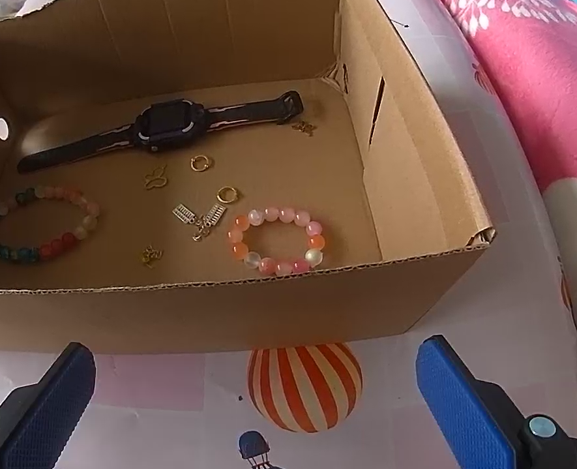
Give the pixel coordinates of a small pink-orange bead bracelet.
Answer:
[277, 241]

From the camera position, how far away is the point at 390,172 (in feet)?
0.65

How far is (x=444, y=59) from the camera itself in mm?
305

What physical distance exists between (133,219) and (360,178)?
149 mm

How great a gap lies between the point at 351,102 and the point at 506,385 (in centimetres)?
20.7

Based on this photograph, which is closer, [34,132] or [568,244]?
[568,244]

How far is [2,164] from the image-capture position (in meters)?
0.27

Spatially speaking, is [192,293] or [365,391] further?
[365,391]

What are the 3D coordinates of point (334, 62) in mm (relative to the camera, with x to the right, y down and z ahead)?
(38, -133, 292)

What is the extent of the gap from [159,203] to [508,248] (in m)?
0.23

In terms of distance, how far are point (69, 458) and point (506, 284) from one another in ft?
0.90

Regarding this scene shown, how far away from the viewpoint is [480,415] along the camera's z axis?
7.4 centimetres

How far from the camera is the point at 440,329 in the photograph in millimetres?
207

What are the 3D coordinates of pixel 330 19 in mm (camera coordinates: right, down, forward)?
(33, -153, 257)

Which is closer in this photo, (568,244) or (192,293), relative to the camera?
(192,293)

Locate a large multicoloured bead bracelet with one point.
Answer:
[42, 224]

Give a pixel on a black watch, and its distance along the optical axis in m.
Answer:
[163,126], 0.262 m

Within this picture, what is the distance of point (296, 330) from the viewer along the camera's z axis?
173 mm

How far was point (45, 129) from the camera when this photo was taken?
28.7cm

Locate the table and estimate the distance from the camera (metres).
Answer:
[192,391], 0.193 metres

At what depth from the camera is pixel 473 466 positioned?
7.2 centimetres

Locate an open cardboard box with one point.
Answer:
(127, 319)

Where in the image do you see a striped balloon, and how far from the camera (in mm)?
(304,385), 195 mm
